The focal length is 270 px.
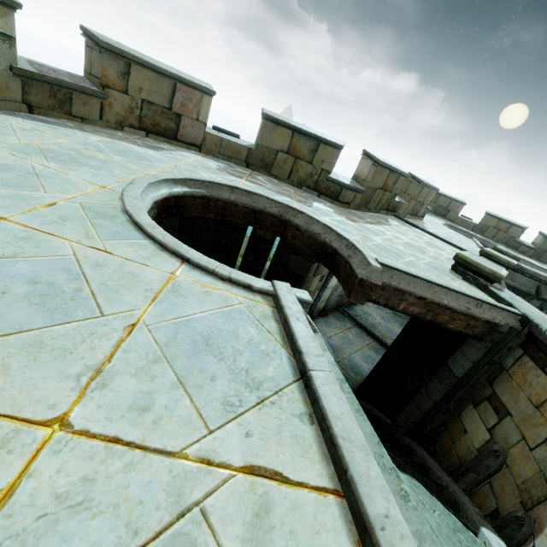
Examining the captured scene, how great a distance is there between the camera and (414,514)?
137 centimetres

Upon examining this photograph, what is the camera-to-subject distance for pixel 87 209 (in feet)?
8.17

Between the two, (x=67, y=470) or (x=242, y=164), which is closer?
(x=67, y=470)

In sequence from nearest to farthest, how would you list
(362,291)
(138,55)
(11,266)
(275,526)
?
(275,526) → (11,266) → (362,291) → (138,55)

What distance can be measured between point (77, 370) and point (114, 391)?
0.65 ft

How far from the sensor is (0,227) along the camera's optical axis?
1.86 meters

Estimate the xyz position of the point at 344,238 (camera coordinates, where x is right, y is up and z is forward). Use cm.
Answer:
(125, 62, 478)

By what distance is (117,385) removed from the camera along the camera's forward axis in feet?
4.06

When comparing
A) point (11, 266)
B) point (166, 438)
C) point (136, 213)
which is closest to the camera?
point (166, 438)

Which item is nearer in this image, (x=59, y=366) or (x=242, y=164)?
(x=59, y=366)

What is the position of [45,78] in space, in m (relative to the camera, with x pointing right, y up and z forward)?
(-3.68, 3.15, 4.41)

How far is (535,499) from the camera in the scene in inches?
129

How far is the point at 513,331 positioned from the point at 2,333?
5.94 m

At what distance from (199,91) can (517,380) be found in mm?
8304

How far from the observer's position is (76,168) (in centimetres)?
322

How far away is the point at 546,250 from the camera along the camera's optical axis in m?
16.3

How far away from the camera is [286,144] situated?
24.0 ft

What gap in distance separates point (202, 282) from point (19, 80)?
16.2 feet

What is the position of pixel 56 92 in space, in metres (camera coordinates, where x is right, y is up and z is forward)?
(-3.73, 3.11, 4.71)

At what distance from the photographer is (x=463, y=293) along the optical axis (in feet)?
14.0

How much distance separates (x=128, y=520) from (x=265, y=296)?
63.3 inches

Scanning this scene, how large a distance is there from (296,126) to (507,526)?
8.17 m

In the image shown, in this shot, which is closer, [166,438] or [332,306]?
[166,438]
